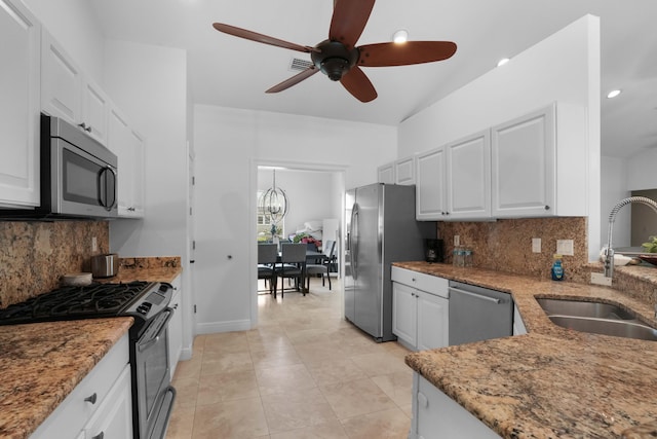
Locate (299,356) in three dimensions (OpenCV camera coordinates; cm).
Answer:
(-29, 134, 306)

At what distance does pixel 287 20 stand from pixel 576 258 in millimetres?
2955

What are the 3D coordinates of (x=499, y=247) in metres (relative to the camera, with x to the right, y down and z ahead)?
(1.59, 0.26, 2.90)

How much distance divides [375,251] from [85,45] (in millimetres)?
3094

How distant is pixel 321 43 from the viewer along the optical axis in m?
1.60

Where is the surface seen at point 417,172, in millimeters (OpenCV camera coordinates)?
(998, -531, 3492)

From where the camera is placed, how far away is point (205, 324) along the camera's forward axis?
3.66m

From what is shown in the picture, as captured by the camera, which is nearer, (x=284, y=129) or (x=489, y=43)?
(x=489, y=43)

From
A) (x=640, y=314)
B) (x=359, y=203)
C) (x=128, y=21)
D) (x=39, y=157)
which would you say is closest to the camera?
(x=39, y=157)

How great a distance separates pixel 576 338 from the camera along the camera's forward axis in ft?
3.63

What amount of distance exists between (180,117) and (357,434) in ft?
9.63

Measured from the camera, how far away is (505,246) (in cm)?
283

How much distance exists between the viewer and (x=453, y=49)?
5.26 feet

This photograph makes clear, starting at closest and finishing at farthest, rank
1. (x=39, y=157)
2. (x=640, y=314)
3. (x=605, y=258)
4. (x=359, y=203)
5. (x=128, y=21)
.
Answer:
1. (x=39, y=157)
2. (x=640, y=314)
3. (x=605, y=258)
4. (x=128, y=21)
5. (x=359, y=203)

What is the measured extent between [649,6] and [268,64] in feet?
10.5

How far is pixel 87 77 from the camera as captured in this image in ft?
5.49

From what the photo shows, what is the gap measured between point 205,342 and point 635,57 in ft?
17.1

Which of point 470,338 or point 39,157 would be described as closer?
point 39,157

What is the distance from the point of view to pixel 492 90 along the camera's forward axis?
3.05 m

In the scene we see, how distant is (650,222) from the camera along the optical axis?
16.9 ft

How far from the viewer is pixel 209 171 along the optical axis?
3.73 m

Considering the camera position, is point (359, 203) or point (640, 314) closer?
point (640, 314)

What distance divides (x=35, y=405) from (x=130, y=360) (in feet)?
2.44
